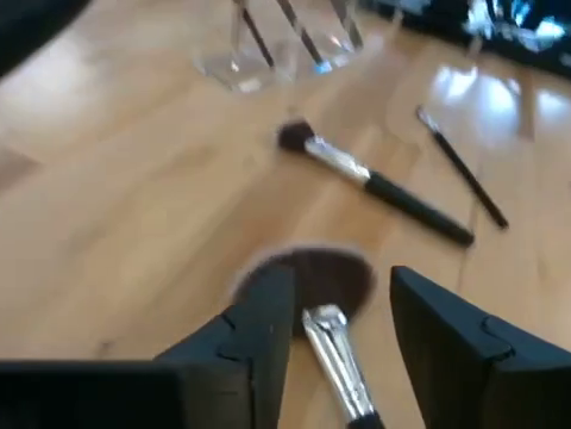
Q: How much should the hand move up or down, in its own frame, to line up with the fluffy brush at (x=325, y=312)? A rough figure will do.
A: 5 centimeters down
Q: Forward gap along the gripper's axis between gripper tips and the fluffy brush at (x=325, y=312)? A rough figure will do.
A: ~6 centimeters
